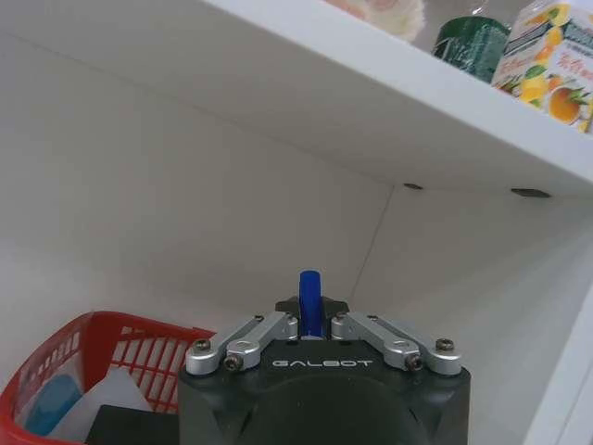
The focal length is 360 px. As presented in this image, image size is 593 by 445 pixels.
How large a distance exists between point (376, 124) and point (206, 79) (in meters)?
0.108

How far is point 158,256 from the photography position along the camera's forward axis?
359mm

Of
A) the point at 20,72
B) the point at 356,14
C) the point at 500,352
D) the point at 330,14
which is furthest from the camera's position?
the point at 20,72

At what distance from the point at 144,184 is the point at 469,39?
29.4 centimetres

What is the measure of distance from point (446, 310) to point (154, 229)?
0.269 m

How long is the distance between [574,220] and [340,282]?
0.787 feet

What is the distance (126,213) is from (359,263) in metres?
0.245

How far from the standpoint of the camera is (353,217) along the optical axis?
0.390 m

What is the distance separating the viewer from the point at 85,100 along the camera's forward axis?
329 mm

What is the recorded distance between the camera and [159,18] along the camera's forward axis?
0.149 metres

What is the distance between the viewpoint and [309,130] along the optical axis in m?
0.261

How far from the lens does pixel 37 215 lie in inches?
13.20

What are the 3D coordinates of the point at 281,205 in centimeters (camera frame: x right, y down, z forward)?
(-1.1, -2.0, 37.4)

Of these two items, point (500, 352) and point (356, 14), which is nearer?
point (356, 14)

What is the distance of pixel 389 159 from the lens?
0.864ft

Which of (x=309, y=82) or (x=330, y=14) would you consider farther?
(x=309, y=82)

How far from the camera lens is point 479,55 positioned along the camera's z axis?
235 millimetres

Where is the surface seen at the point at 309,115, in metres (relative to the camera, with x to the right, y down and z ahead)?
(0.010, -0.066, 0.219)

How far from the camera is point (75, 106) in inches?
12.90

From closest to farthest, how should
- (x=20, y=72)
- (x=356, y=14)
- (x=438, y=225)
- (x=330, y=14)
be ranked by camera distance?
1. (x=330, y=14)
2. (x=356, y=14)
3. (x=438, y=225)
4. (x=20, y=72)

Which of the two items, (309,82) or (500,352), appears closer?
(309,82)

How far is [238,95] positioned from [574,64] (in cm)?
18.5

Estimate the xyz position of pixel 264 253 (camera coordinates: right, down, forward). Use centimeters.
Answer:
(-2.9, 2.9, 37.8)
